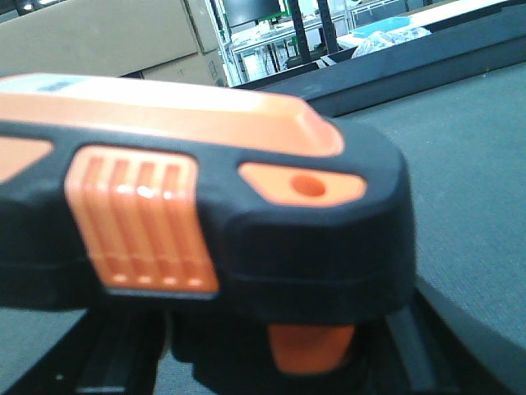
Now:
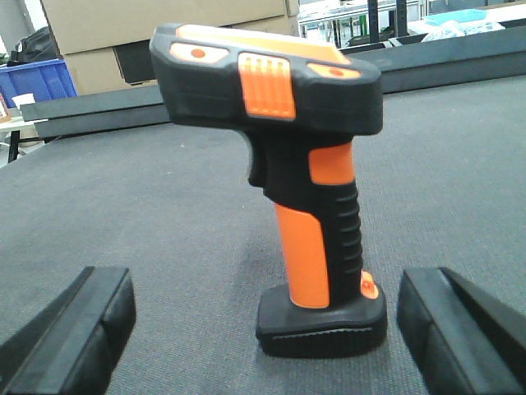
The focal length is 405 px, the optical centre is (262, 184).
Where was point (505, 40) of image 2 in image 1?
[435, 47]
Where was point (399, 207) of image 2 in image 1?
hidden
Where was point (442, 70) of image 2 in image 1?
[376, 87]
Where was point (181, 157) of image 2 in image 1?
hidden
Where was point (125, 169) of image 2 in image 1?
hidden
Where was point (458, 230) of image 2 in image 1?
hidden
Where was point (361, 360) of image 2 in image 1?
out of view
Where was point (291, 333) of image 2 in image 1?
out of view
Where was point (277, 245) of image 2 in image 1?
hidden
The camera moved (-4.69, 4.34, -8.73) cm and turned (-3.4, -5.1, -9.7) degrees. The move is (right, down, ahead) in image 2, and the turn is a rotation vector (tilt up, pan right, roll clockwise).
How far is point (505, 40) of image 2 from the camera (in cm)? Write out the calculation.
Match in image 1: (435, 47)
Lens distortion: small
Without the rotation = (435, 47) rotated by (3.4, 5.1, 9.7) degrees = (508, 49)
Shift in y = 49 - 40 = 9 px, too small to triangulate
Depth by eye ~ 67.2 cm
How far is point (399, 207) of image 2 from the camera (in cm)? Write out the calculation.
Match in image 1: hidden, so can't triangulate
Depth by eye ~ 37.7 cm
